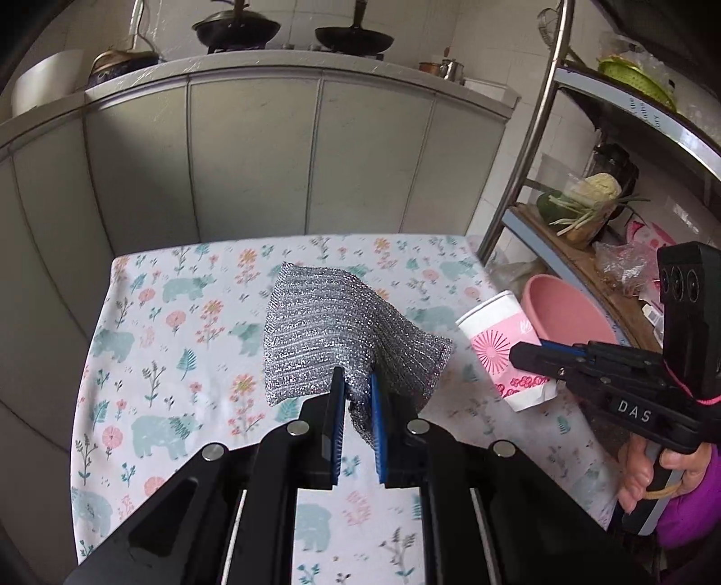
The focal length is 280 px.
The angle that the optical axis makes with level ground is 42°.
